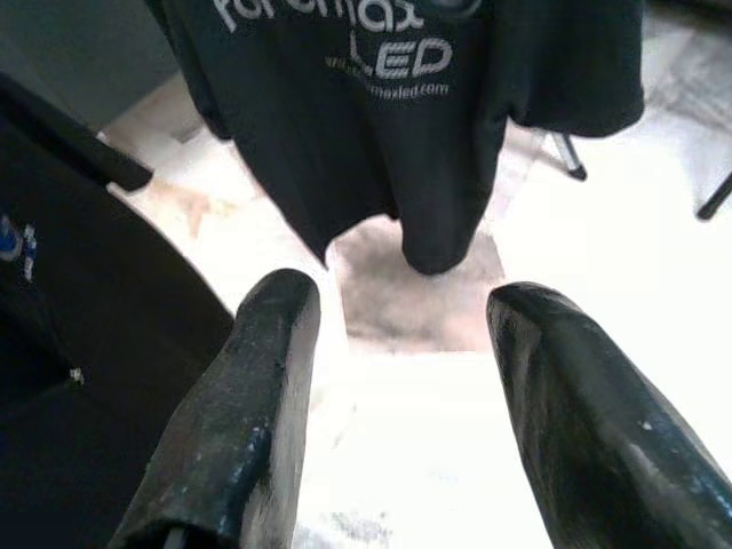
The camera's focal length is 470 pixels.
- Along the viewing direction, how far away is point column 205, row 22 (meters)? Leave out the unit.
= 0.385
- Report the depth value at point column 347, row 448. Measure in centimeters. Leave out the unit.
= 72.6
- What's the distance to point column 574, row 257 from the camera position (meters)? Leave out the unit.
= 0.833
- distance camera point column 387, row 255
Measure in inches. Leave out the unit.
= 34.4
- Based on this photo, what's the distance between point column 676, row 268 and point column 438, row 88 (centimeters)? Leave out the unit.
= 65.3
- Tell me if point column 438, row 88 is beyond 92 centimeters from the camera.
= No.
